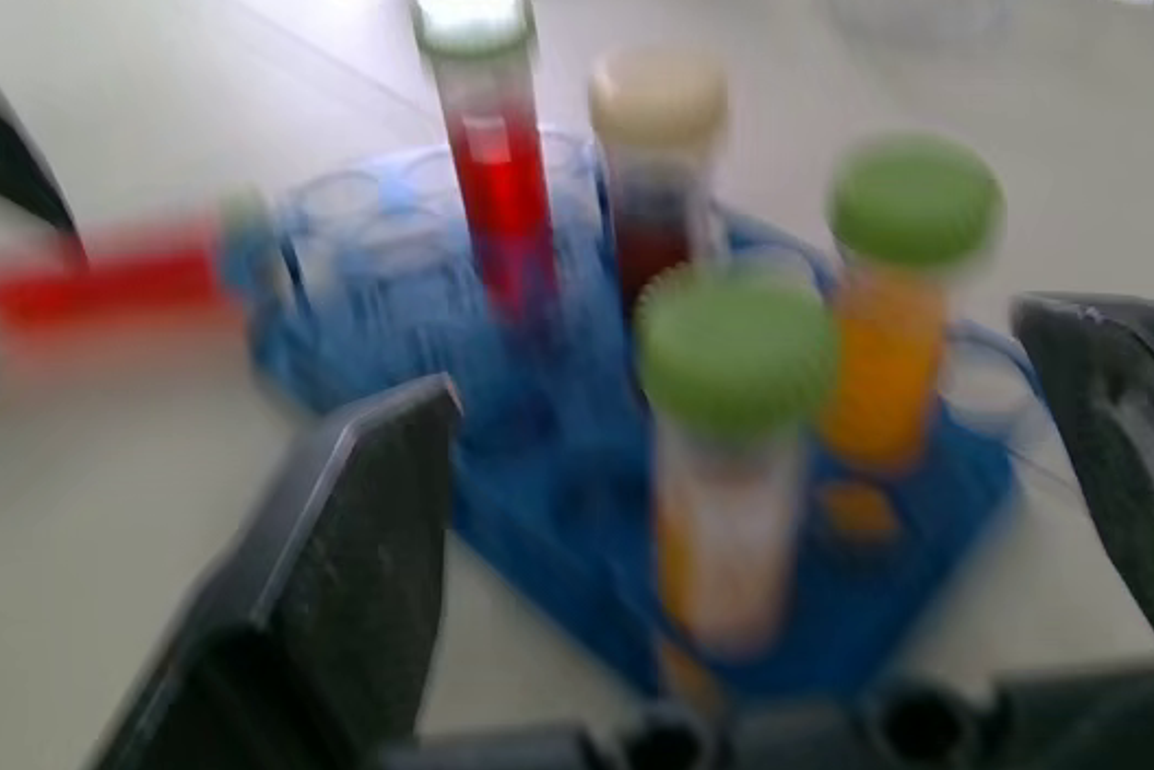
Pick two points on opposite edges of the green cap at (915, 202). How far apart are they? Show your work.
Physical size ~ 3.5 cm
Endpoints: (829, 202), (999, 202)
Size in the image = 999 - 829 = 170 px
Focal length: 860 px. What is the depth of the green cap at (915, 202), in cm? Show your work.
Distance = focal length * physical size / size in the image = 860 * 3.5 / 170 = 17.7 cm
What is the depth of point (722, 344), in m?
0.14
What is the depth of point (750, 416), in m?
0.14
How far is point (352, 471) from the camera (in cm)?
7.5
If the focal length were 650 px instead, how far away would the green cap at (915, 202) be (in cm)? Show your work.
Distance = focal length * physical size / size in the image = 650 * 3.5 / 170 = 13.4 cm
